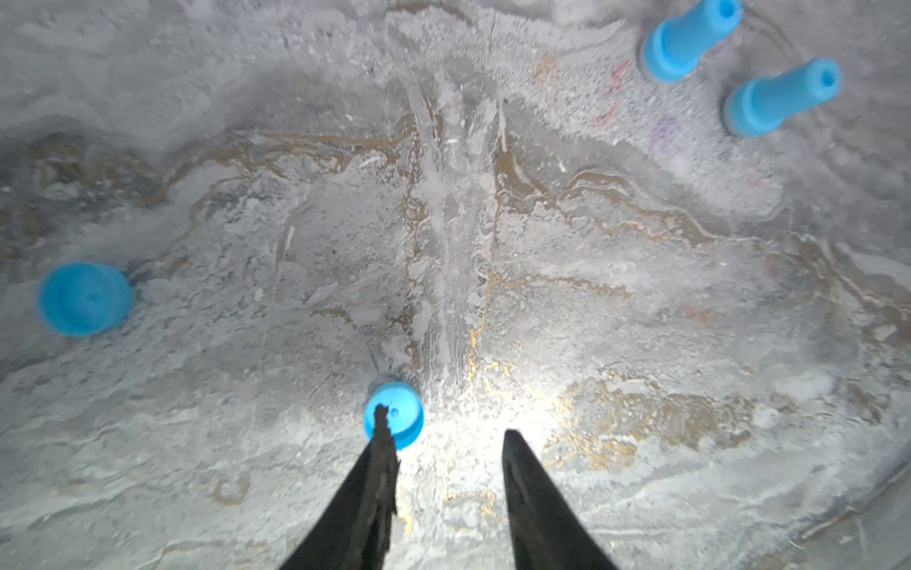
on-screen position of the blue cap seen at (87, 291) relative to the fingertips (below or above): above
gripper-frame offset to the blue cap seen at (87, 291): 13.9cm left, 2.5cm up, 4.4cm forward
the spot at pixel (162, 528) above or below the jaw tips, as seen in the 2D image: below
